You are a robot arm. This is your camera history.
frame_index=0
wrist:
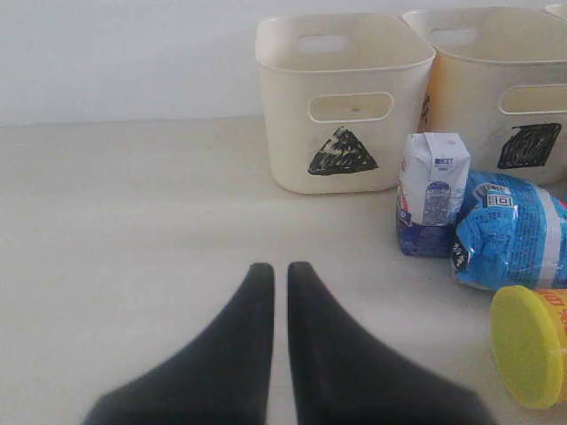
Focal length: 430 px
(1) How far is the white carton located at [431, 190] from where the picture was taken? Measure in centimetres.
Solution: 34.2 cm.
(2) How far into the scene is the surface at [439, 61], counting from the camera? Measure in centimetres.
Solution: 44.3 cm.
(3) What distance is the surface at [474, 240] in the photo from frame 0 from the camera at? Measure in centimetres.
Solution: 32.5 cm.
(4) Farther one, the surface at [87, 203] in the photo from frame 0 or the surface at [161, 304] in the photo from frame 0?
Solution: The surface at [87, 203] in the photo from frame 0.
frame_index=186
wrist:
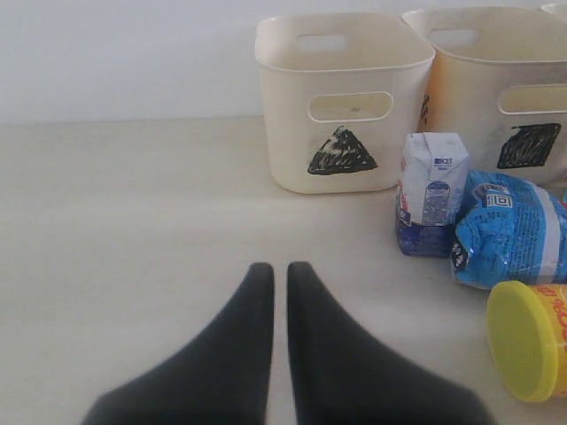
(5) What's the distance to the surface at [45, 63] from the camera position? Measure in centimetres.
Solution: 64.4 cm.
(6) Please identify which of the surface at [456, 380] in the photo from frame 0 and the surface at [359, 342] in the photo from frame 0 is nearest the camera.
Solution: The surface at [359, 342] in the photo from frame 0.
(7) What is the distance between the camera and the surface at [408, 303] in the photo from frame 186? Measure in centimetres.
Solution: 35.1 cm.
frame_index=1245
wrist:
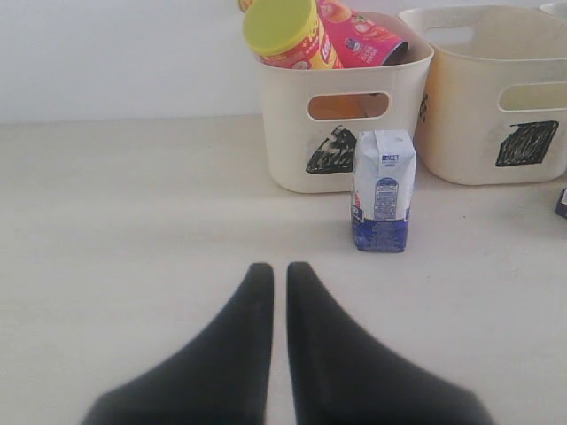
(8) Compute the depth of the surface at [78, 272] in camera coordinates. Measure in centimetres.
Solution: 39.8 cm.
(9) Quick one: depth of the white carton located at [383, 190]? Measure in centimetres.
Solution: 36.0 cm.
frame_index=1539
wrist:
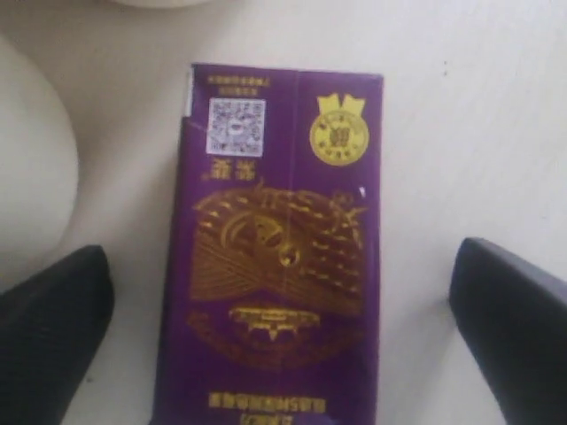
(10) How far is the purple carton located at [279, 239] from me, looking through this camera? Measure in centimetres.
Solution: 9.7 cm.
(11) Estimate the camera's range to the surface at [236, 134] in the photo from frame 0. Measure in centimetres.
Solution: 63.8 cm.
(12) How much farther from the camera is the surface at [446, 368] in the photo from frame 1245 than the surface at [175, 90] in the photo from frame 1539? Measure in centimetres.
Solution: 15.9 cm.
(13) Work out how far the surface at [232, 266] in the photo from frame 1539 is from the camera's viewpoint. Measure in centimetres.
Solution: 9.6 cm.
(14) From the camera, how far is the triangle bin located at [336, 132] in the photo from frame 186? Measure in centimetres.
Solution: 43.4 cm.
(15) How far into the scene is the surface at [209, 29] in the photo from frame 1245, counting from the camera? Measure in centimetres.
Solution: 61.5 cm.
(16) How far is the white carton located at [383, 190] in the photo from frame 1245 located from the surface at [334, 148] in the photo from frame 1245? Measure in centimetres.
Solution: 10.1 cm.
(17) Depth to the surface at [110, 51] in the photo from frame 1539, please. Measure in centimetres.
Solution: 14.4 cm.
